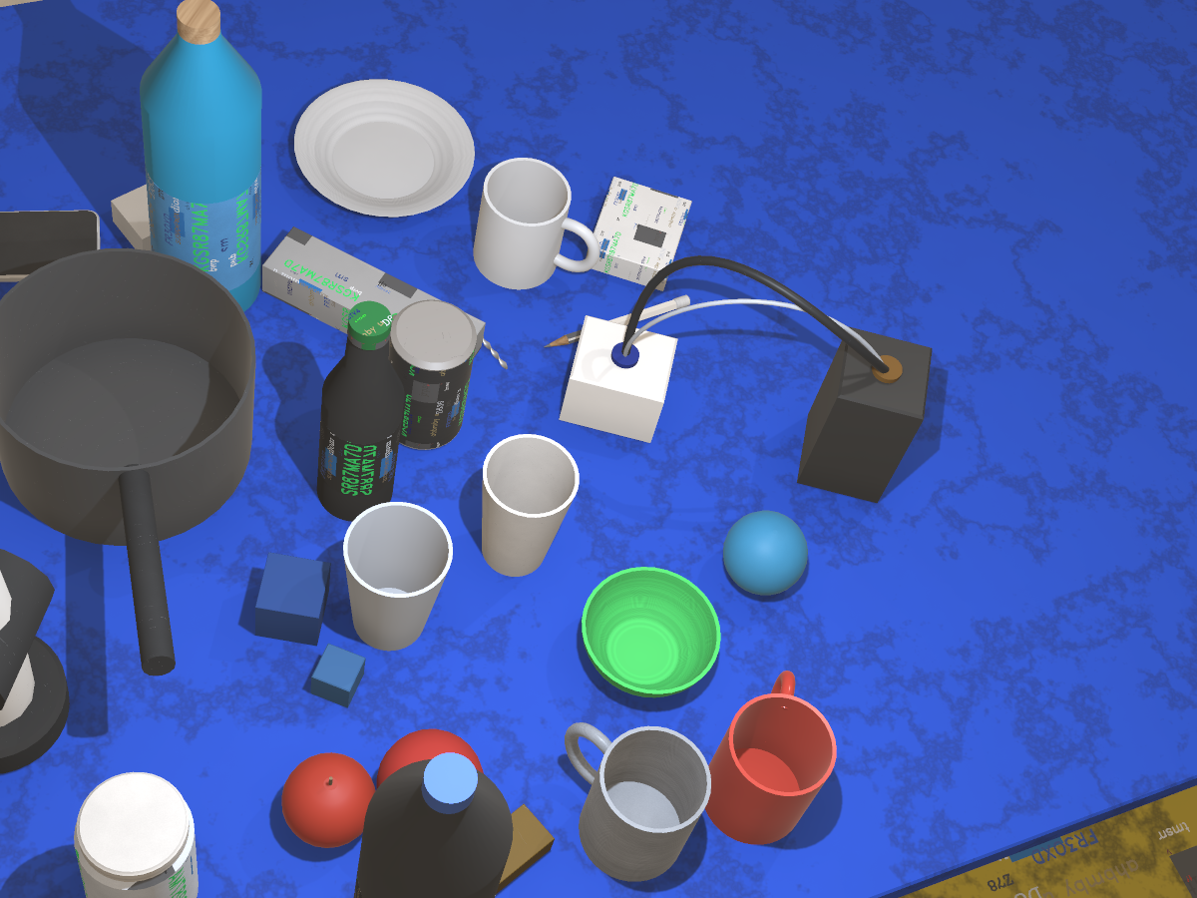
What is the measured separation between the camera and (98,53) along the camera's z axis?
1.677 metres

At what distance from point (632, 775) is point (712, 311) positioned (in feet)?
1.479

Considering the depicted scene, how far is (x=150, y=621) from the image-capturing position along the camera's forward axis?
4.068 feet

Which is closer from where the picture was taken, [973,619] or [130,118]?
[973,619]

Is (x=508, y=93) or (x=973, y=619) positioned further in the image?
(x=508, y=93)

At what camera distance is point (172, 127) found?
134.5 cm

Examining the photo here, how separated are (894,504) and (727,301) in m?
0.269

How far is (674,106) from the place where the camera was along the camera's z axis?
1.752m

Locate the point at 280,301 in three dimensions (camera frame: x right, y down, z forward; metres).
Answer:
(-0.267, -0.124, 1.564)

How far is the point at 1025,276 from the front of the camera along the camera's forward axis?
1708 mm

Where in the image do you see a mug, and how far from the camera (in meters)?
[643,792], 1.376 meters

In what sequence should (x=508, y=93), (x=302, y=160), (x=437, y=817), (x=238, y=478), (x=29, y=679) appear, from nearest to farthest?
(x=437, y=817)
(x=29, y=679)
(x=238, y=478)
(x=302, y=160)
(x=508, y=93)

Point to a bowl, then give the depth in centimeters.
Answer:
(650, 632), 144.8 centimeters

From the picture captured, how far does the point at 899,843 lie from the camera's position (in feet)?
4.563

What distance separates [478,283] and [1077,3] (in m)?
0.743

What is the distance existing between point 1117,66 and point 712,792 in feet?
3.055

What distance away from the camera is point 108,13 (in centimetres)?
170.4

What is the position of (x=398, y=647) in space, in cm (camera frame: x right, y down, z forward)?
(-15.1, 14.9, 140.5)

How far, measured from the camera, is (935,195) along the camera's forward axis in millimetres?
1744
